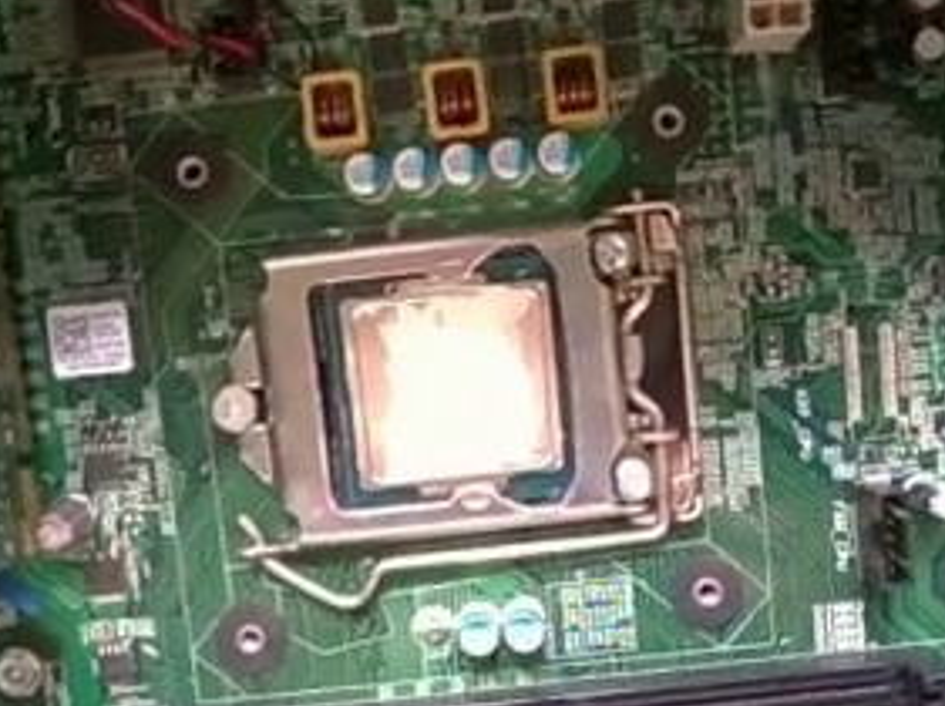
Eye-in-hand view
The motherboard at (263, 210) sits 0.210 m from the camera.
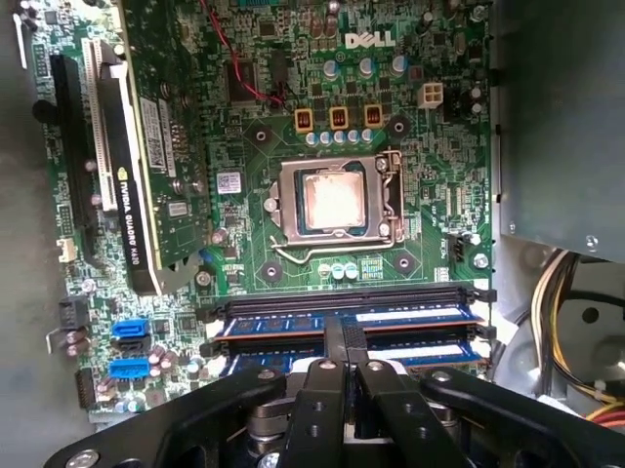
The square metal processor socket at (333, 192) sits 0.209 m from the camera.
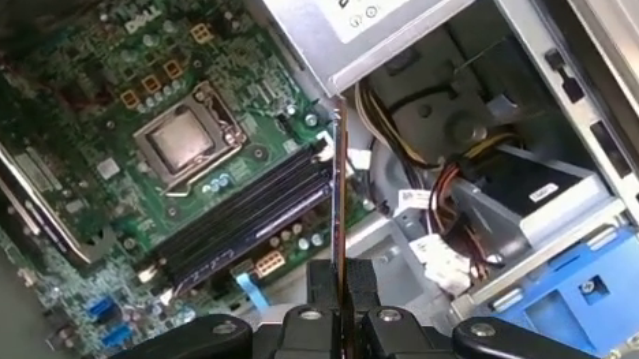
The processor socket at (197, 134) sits 0.375 m from the camera.
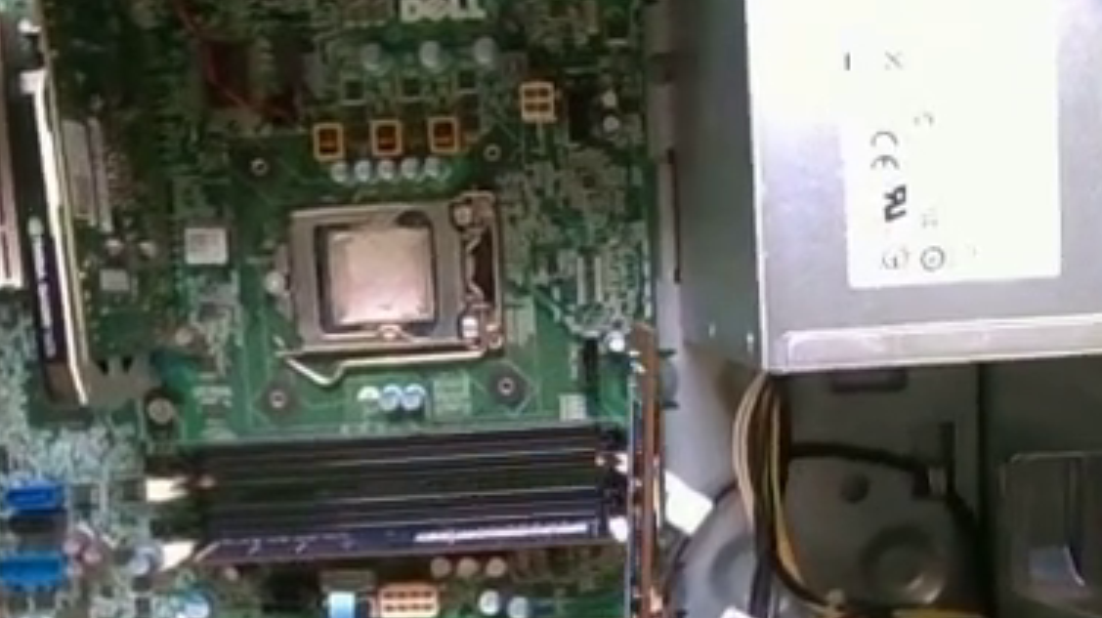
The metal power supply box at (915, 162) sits 0.232 m from the camera.
